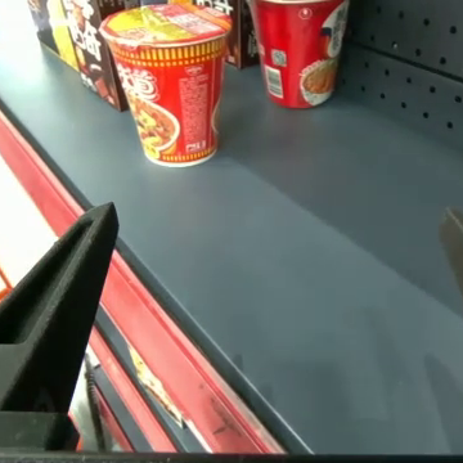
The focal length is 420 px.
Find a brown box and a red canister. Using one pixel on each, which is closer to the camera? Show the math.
Brown box: at (86, 46), depth ≈ 41.8 cm
Red canister: at (300, 25), depth ≈ 36.8 cm
Compare the depths: 36.8 < 41.8
Closer to the camera: red canister
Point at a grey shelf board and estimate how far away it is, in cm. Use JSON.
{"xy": [281, 246], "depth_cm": 27.6}
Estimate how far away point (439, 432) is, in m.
0.194
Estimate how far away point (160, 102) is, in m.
0.302
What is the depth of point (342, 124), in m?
0.375
